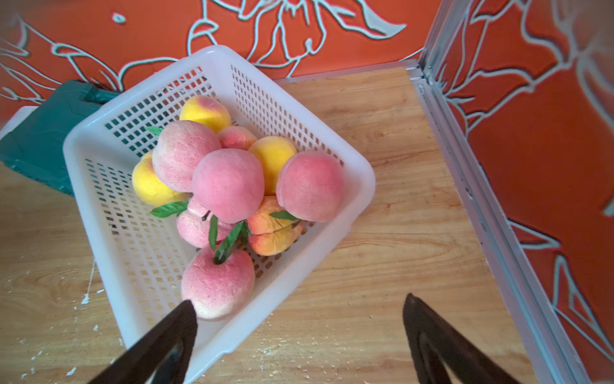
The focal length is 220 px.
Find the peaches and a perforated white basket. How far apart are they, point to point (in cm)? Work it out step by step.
Peaches: pixel (229, 186), depth ≈ 20.6 cm
Perforated white basket: pixel (216, 50), depth ≈ 34.6 cm
Difference across the image ≈ 21.6 cm
Depth difference = 34.6 - 20.6 = 14.0 cm
Total distance = √(difference across the image² + depth difference²) = √(21.6² + 14.0²) = 25.7 cm
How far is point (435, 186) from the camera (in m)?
0.322
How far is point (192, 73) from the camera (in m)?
0.364
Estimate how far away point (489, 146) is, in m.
0.342
